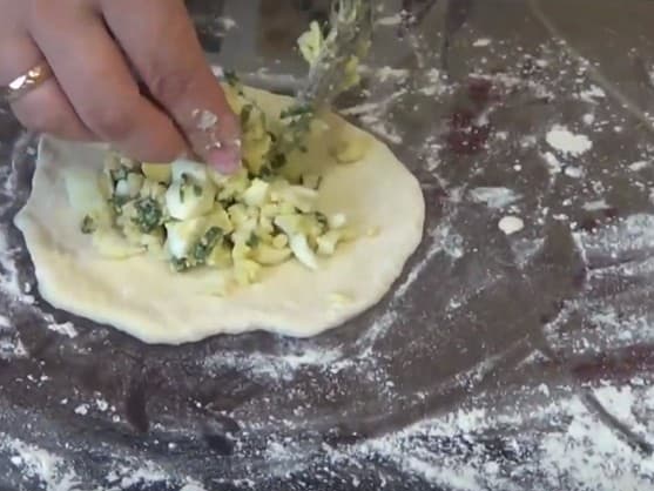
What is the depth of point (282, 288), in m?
0.55
